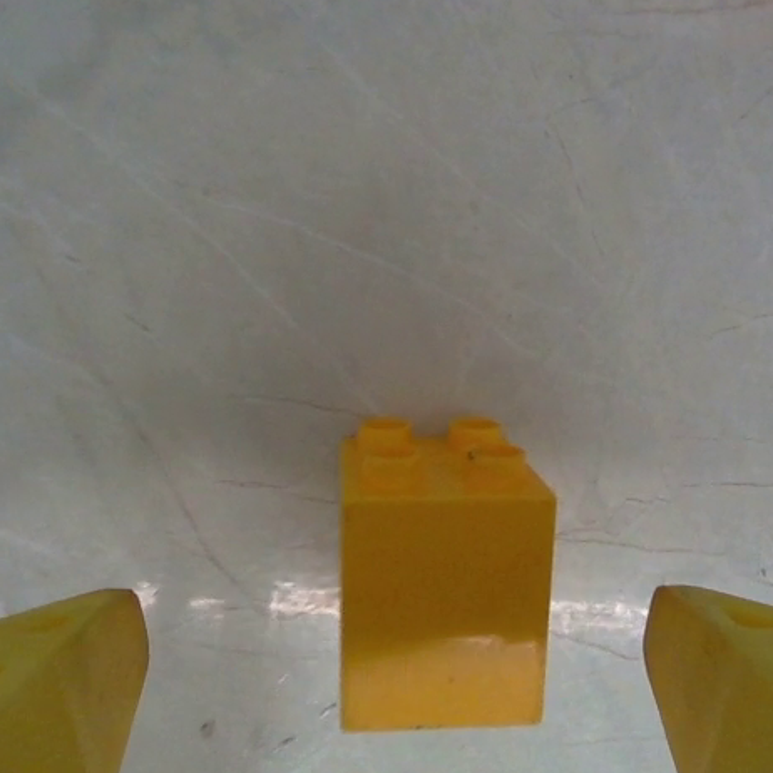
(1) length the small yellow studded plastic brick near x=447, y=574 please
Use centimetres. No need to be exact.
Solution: ~5 cm
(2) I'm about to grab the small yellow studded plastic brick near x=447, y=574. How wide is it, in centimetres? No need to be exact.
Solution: ~3 cm
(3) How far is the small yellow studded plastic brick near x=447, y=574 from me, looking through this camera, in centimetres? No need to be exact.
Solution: ~9 cm
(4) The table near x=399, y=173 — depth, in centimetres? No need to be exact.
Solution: ~12 cm
